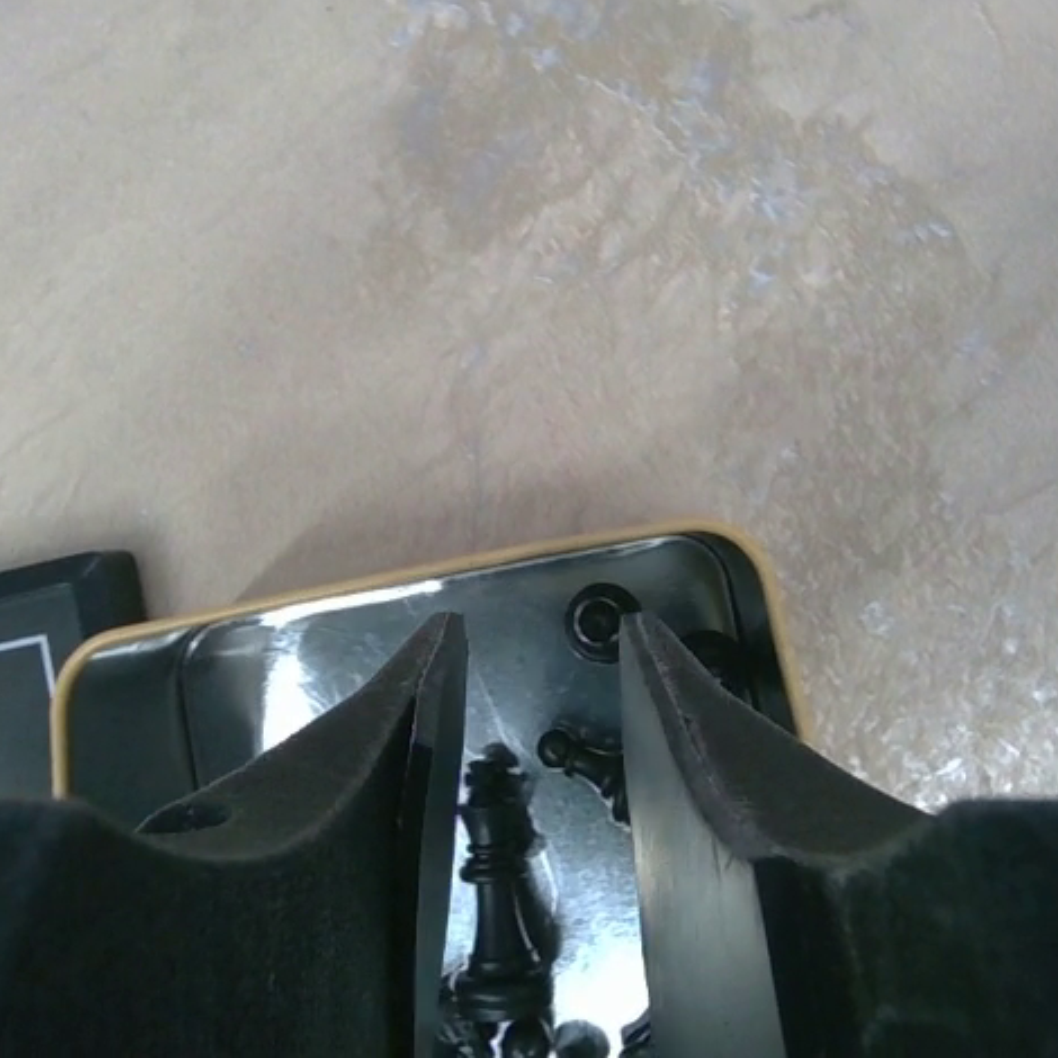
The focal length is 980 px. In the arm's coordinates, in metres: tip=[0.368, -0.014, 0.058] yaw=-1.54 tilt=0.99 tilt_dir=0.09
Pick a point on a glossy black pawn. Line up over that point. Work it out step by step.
Glossy black pawn: pixel (570, 755)
Spot straight below the gripper: (563, 631)
Error right in the picture ≈ 0.001 m
Error up in the picture ≈ -0.024 m
Picture right, in the arm's axes = (cos(yaw), sin(yaw)) = (cos(-1.54), sin(-1.54)) = (0.031, -1.000)
Picture up, in the arm's axes = (-sin(yaw), cos(yaw)) = (1.000, 0.031)
Move = error right × picture right + error up × picture up = 0.001 × (0.031, -1.000) + (-0.024) × (1.000, 0.031) = (-0.024, -0.002) m
Goal = tip + move = (0.368, -0.014) + (-0.024, -0.002) = (0.344, -0.016) m
Length of the move = √((-0.024)² + (-0.002)²) = 0.024 m
Lined up before the move (within 0.02 m)? 0.024 ≥ 0.02, so no
